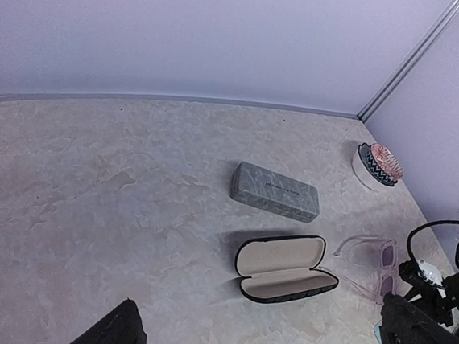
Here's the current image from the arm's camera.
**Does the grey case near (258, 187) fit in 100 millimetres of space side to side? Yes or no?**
yes

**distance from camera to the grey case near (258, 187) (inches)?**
18.6

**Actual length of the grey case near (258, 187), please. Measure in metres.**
0.166

